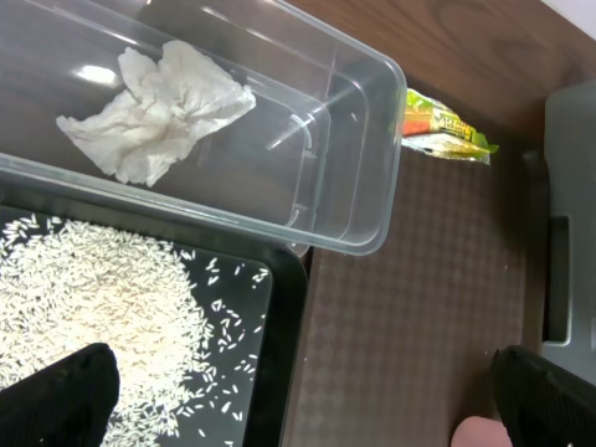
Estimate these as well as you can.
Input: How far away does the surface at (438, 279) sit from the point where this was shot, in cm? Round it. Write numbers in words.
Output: Forty centimetres
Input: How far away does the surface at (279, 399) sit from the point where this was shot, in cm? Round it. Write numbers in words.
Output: Thirty centimetres
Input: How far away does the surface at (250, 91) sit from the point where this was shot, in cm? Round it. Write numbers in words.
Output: Thirty-two centimetres
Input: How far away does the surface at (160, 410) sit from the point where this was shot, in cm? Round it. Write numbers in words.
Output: Twenty-eight centimetres
